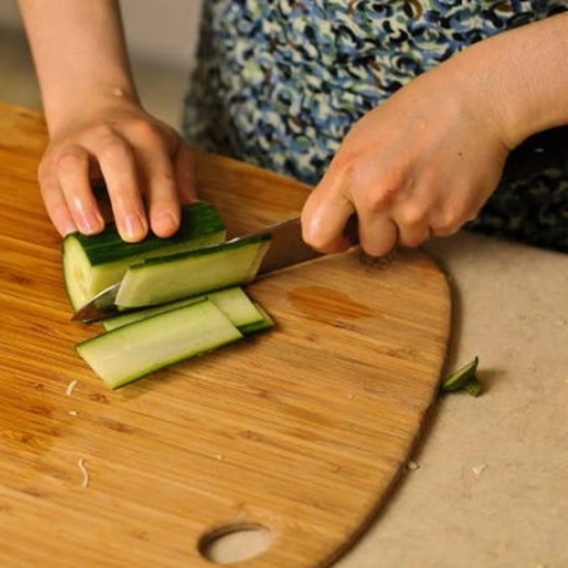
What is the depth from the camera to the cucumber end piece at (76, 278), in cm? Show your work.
Edge pixels: (65, 237), (82, 307)
Real size across the view: about 3.8 cm
Size in pixels = sqrt((82 - 65)^2 + (307 - 237)^2) = 72 px
Focal length: about 1850 px
Depth = focal length * real size / size in pixels = 1850 * 3.8 / 72 = 97.6 cm
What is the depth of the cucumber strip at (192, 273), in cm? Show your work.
Edge pixels: (117, 291), (264, 256)
Real size across the view: about 8.0 cm
Size in pixels = sqrt((264 - 117)^2 + (291 - 256)^2) = 151 px
Depth = focal length * real size / size in pixels = 1850 * 8.0 / 151 = 98.0 cm
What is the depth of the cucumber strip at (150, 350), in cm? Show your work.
Edge pixels: (91, 369), (225, 315)
Real size across the view: about 7.4 cm
Size in pixels = sqrt((225 - 91)^2 + (369 - 315)^2) = 144 px
Depth = focal length * real size / size in pixels = 1850 * 7.4 / 144 = 95.1 cm
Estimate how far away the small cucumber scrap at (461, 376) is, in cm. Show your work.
Edge pixels: (440, 386), (483, 386)
Real size across the view: about 2.2 cm
Size in pixels = 483 - 440 = 43 px
Depth = focal length * real size / size in pixels = 1850 * 2.2 / 43 = 94.7 cm
